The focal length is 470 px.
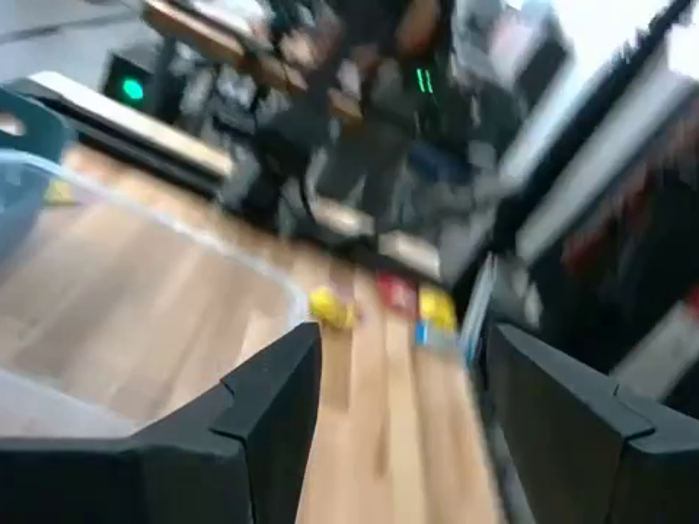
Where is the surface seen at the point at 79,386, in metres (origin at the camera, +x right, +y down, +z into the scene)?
(-0.221, 0.102, 0.392)

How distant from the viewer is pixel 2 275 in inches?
17.40

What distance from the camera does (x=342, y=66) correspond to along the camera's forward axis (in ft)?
1.952

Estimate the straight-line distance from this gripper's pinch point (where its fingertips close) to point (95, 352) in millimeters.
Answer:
400

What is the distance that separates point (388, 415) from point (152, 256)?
33.0cm

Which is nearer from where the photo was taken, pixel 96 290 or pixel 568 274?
pixel 96 290

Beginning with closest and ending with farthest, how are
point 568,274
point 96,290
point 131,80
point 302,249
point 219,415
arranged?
point 219,415 → point 96,290 → point 302,249 → point 131,80 → point 568,274

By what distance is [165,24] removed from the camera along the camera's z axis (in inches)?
59.77

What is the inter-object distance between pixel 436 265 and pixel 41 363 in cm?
63.7

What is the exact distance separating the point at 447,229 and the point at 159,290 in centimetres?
42.7

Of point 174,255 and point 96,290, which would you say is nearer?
point 96,290

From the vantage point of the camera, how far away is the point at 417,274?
0.807 m

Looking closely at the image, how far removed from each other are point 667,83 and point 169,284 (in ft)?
11.593

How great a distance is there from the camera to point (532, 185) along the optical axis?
68.0 cm

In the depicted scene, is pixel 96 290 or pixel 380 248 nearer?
pixel 96 290

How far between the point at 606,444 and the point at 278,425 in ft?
0.150

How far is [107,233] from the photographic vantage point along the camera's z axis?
1.826 ft

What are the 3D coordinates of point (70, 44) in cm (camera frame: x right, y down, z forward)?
(-178.5, -139.7, 307.4)

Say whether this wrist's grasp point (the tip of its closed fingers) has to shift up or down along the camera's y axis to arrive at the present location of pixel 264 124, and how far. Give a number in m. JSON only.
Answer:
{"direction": "up", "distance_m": 0.208}

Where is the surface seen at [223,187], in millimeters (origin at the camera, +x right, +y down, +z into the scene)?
(-191, -114, 728)

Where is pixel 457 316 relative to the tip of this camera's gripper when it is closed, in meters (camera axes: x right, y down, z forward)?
(0.164, 0.069, 0.657)

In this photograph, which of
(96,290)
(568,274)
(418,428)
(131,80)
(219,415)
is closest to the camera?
(219,415)

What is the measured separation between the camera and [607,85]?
2.002ft

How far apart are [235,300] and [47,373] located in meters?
0.215

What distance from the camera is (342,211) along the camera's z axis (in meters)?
0.877

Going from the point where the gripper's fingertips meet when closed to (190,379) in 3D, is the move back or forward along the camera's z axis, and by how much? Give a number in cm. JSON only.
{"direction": "forward", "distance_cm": 33.9}

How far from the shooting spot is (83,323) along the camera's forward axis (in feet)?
1.451
